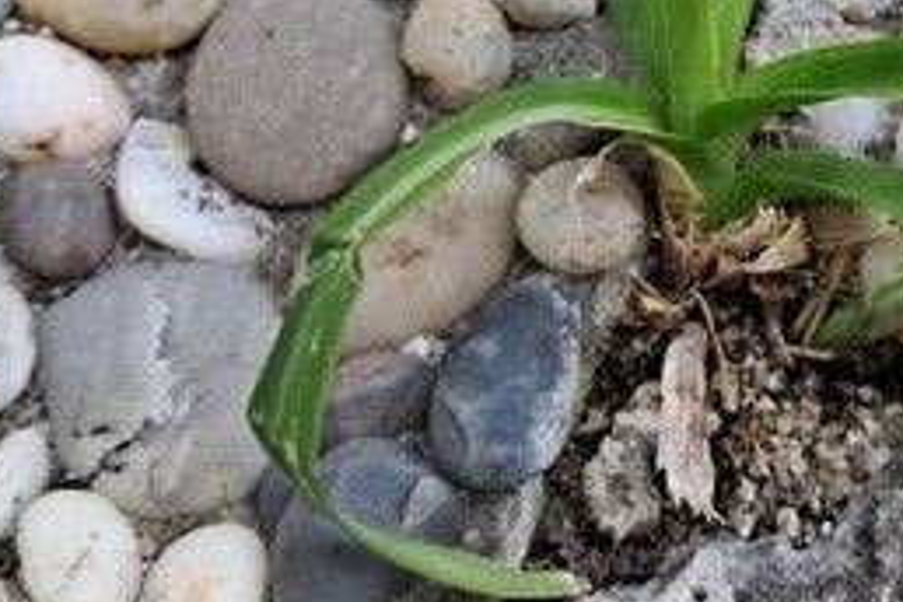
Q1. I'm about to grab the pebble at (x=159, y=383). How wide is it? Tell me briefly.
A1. The width of the pebble at (x=159, y=383) is 0.036 m.

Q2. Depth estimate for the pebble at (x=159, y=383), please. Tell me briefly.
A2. Measured from the camera, the pebble at (x=159, y=383) is 0.590 m away.

